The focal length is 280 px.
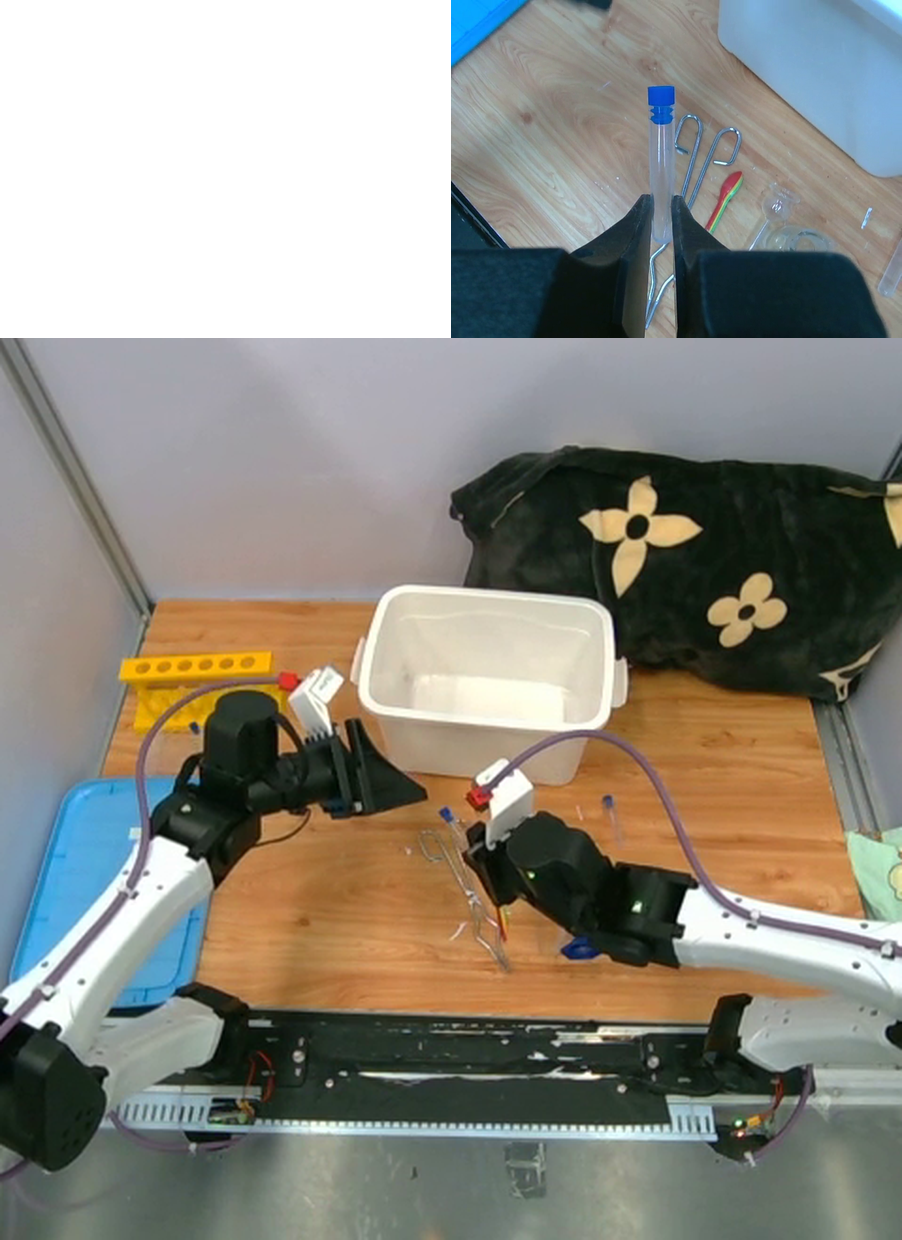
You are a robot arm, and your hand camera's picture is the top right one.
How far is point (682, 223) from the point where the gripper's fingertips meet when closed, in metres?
0.047

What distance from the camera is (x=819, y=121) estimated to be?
1.010 feet

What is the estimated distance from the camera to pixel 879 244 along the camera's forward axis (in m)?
0.293

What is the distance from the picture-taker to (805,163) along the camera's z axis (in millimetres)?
317

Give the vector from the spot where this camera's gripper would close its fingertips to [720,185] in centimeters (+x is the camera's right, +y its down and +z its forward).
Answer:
(6.0, 0.1, 16.5)

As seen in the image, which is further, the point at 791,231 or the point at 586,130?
the point at 586,130

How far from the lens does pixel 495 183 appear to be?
324 millimetres

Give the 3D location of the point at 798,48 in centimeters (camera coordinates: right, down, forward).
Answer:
(11.5, -11.0, 25.3)

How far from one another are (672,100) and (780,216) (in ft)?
0.748

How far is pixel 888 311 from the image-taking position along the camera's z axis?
10.88 inches

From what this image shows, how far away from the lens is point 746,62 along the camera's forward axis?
1.105ft

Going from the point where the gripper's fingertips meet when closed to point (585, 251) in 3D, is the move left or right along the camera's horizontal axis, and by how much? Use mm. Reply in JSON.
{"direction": "left", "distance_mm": 18}

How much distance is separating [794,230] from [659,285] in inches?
6.24

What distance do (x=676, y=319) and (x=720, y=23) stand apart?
338 mm

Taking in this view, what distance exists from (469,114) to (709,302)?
42.3 cm

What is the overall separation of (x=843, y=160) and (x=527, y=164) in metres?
0.374

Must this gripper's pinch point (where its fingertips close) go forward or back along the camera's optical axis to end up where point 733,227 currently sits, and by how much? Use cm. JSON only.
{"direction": "forward", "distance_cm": 15.3}

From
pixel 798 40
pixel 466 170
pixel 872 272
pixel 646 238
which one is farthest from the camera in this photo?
pixel 466 170

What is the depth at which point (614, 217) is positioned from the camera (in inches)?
12.17

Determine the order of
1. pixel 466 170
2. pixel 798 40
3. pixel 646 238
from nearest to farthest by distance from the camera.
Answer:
pixel 646 238, pixel 798 40, pixel 466 170

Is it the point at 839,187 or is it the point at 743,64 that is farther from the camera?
the point at 743,64

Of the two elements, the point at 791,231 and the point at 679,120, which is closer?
the point at 791,231

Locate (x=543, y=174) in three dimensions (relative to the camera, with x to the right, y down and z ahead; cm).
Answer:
(-15.6, 0.8, 32.5)

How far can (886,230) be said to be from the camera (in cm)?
29.6

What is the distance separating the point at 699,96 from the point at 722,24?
0.087m

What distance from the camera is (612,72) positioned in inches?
14.02

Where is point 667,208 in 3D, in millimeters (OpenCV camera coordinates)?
(-4, 21, 141)
